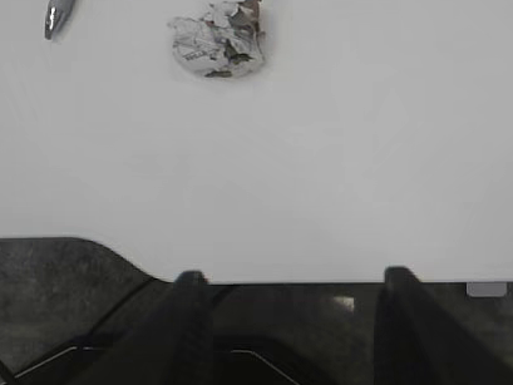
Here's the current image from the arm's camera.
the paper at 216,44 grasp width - 4.5cm
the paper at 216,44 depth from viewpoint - 30.5cm
